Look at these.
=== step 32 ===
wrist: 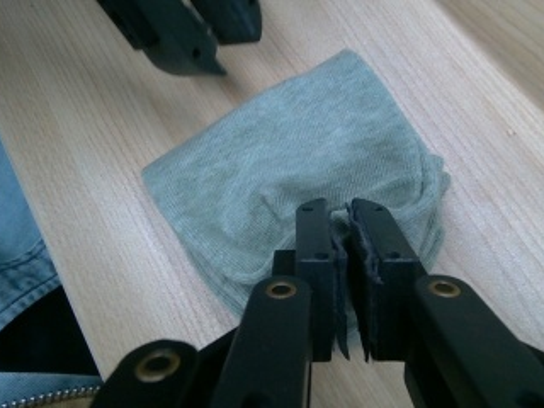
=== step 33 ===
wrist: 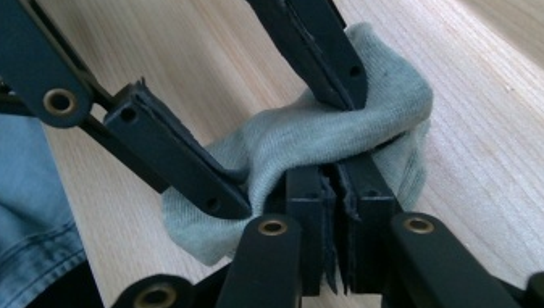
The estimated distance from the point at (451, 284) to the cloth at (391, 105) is 4.4 centimetres.
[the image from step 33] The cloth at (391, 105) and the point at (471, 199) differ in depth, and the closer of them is the cloth at (391, 105).
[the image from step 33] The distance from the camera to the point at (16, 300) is 17.9 centimetres.
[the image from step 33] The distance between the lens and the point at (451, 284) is 4.4 centimetres.
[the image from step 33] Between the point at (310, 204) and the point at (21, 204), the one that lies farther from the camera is the point at (21, 204).
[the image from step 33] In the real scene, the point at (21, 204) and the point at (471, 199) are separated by 24.2 centimetres, point to point.
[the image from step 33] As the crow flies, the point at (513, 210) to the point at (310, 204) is 8.5 centimetres.
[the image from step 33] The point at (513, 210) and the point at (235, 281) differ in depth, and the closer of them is the point at (235, 281).
